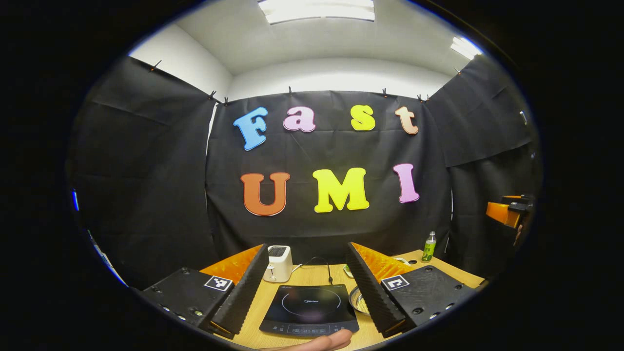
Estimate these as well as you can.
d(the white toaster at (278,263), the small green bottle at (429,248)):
73 cm
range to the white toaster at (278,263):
54 cm
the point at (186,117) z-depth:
72 cm
